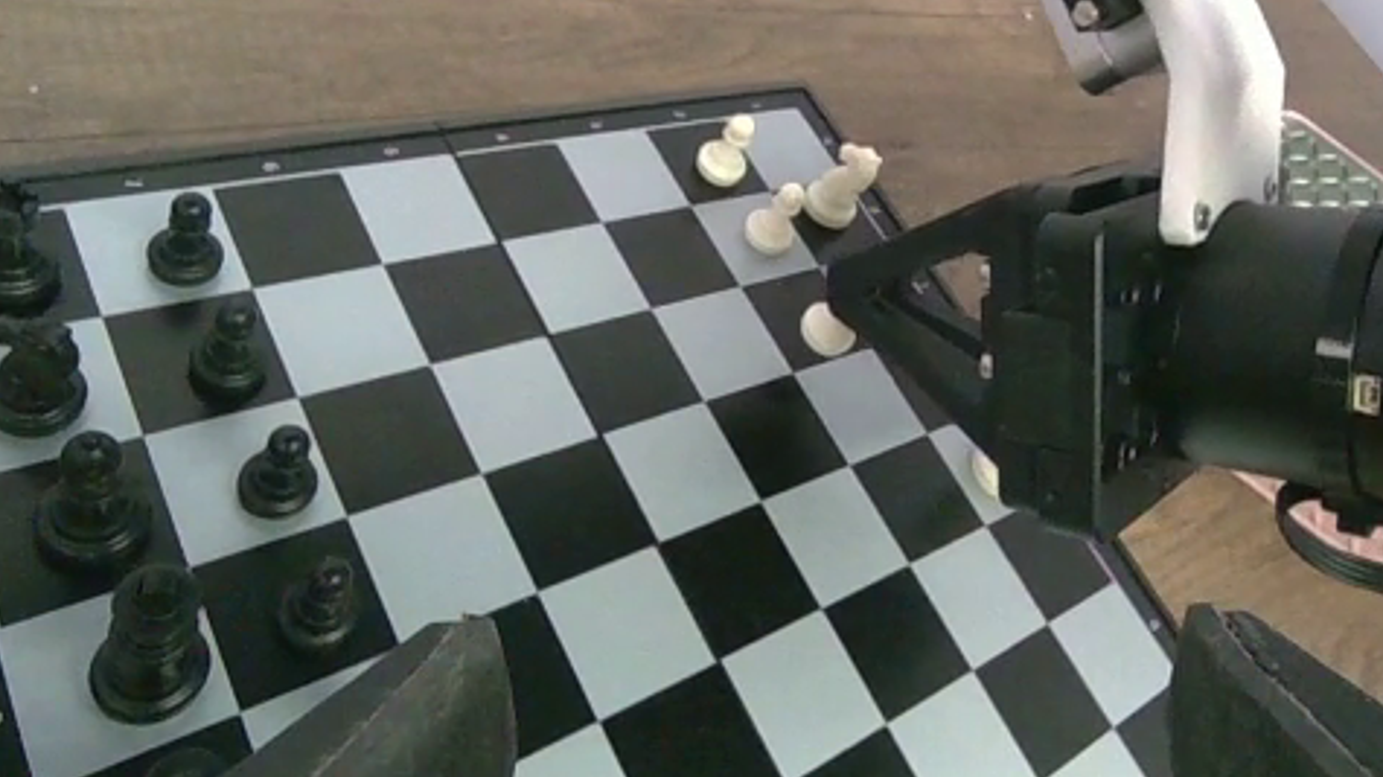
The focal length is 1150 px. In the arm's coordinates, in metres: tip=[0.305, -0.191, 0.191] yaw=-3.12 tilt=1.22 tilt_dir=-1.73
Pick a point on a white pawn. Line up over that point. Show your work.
White pawn: at (723, 158)
Spot straight below the gripper: below the image
Error right in the image ~ 0.034 m
Error up in the image ~ 0.232 m
Image right, in the arm's axes = (cos(yaw), sin(yaw)) = (cos(-3.12), sin(-3.12)) = (-1.000, -0.022)
Image up, in the arm's axes = (-sin(yaw), cos(yaw)) = (0.022, -1.000)
Move = error right * image right + error up * image up = 0.034 * (-1.000, -0.022) + 0.232 * (0.022, -1.000) = (-0.029, -0.233) m
New position = tip + move = (0.305, -0.191) + (-0.029, -0.233) = (0.276, -0.424) m
Distance to move = sqrt((-0.029)**2 + (-0.233)**2) = 0.235 m
Lined up before moving (within 0.02 m)? 0.235 >= 0.02, so no
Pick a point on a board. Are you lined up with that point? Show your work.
Board: at (839, 708)
Spot straight below the gripper: below the image
Error right in the image ~ 0.081 m
Error up in the image ~ 0.069 m
Image right, in the arm's axes = (cos(yaw), sin(yaw)) = (cos(-3.12), sin(-3.12)) = (-1.000, -0.022)
Image up, in the arm's axes = (-sin(yaw), cos(yaw)) = (0.022, -1.000)
Move = error right * image right + error up * image up = 0.081 * (-1.000, -0.022) + 0.069 * (0.022, -1.000) = (-0.079, -0.071) m
New position = tip + move = (0.305, -0.191) + (-0.079, -0.071) = (0.226, -0.262) m
Distance to move = sqrt((-0.079)**2 + (-0.071)**2) = 0.106 m
Lined up (within 0.02 m)? 0.106 >= 0.02, so no
